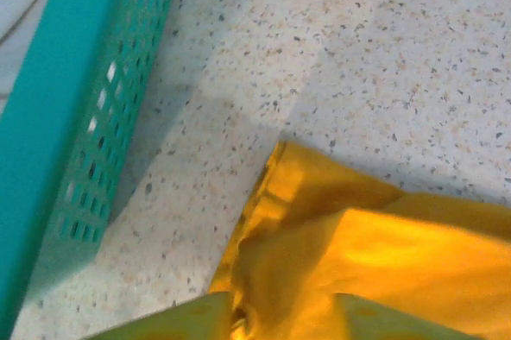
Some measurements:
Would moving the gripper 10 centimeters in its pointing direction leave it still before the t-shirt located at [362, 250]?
No.
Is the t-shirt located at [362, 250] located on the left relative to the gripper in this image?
No.
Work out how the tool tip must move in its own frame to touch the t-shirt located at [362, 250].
Go 3.7 centimeters to the right, 2.0 centimeters down and 5.5 centimeters forward.
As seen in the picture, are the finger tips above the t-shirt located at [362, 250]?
No.
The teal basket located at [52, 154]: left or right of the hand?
Pretty sure it's left.
